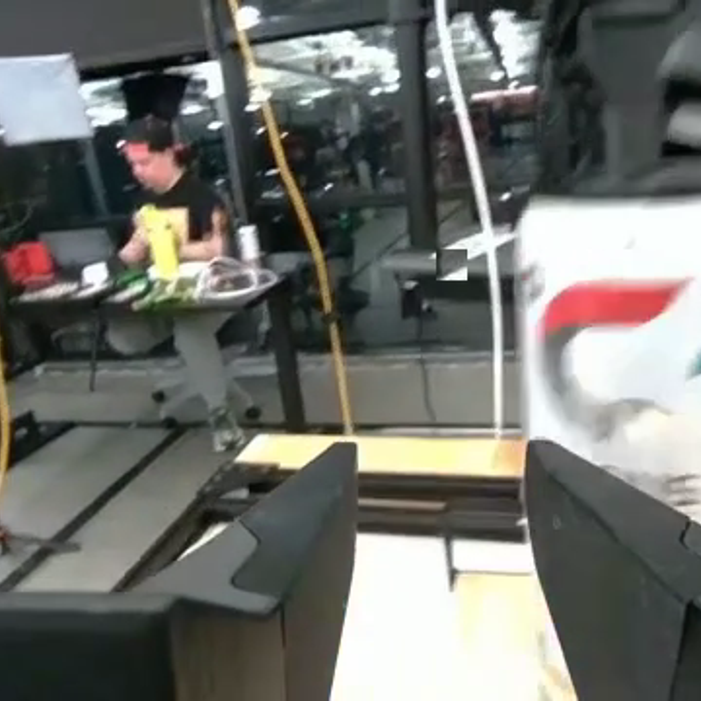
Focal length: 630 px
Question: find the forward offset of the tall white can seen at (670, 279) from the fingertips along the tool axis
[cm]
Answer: 1.7 centimetres

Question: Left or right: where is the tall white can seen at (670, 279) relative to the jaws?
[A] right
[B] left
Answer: A

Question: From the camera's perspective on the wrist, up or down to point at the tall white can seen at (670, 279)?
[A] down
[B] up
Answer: B

